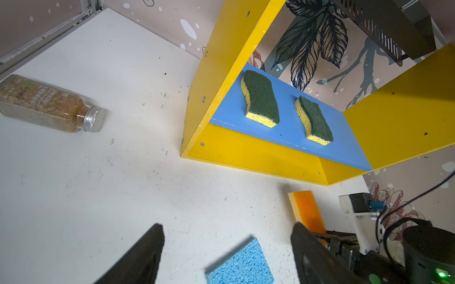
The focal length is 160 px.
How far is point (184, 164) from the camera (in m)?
0.348
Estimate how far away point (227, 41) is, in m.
0.221
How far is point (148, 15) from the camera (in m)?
0.506
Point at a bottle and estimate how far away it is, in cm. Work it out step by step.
Position in the image: (46, 104)
Opposite edges: (45, 126), (56, 86)
Size in the image = √((56 − 45)² + (126 − 86)²) = 41 px
Actual size ≈ 6.1 cm
Depth = focal length × actual size / size in the image = 160 × 6.1 / 41 = 23.8 cm
